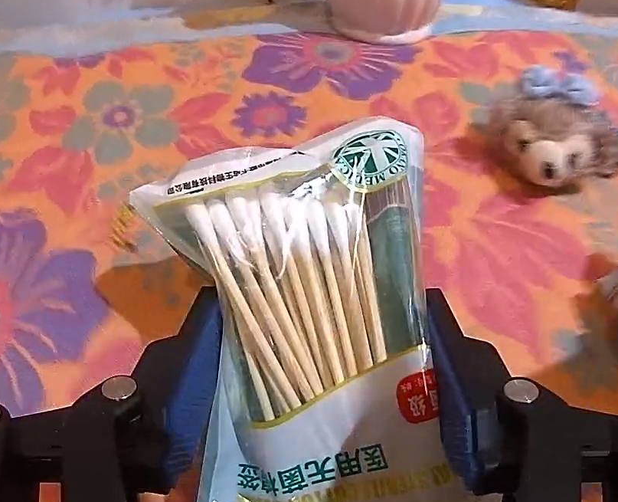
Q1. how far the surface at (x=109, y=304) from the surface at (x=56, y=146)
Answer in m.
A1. I get 0.110 m.

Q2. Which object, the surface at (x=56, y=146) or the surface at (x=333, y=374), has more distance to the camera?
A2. The surface at (x=56, y=146) lies farther out.

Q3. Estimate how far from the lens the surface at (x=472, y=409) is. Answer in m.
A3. Close to 0.077 m.

